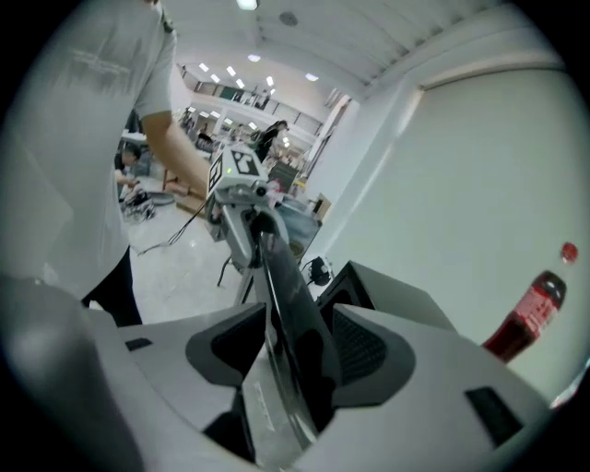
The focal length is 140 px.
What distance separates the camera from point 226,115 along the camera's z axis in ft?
15.432

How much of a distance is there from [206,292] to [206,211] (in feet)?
3.785

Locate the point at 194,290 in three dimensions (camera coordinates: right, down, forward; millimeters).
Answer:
(-876, 459, 971)

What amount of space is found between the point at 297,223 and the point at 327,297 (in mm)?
1128

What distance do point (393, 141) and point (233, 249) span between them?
154.2cm

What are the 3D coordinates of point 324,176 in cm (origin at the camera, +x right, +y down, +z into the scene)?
(40.2, -92.6, 203.6)

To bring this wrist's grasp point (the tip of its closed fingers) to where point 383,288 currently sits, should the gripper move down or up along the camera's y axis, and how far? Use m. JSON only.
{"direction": "down", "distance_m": 0.039}

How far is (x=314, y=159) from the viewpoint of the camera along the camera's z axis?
4.901m

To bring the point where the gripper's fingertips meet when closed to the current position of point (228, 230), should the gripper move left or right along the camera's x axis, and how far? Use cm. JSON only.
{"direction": "left", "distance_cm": 8.9}

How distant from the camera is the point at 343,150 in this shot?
1.676 metres

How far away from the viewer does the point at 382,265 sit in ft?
2.628

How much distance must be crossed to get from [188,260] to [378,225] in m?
1.728

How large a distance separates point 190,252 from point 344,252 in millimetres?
1560

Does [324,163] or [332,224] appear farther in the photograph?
[324,163]

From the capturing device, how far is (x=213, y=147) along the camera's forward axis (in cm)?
283.8

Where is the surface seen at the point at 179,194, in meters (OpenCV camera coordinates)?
(-1.983, -0.688, 1.843)

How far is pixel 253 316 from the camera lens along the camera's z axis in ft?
0.250

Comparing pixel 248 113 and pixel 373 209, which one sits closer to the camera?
pixel 373 209

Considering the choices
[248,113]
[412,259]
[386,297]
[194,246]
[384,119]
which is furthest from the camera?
[248,113]

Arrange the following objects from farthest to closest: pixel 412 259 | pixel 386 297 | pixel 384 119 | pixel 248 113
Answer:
pixel 248 113
pixel 384 119
pixel 412 259
pixel 386 297

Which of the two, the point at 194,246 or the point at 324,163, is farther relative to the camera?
the point at 324,163

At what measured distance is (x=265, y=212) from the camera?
0.239m

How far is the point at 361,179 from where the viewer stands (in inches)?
46.51

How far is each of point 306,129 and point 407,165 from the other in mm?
6280

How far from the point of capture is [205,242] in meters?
1.451

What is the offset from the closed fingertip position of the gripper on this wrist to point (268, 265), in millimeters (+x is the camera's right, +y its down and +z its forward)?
(-24, -23, 35)

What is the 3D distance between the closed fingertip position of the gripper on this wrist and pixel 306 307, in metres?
0.016
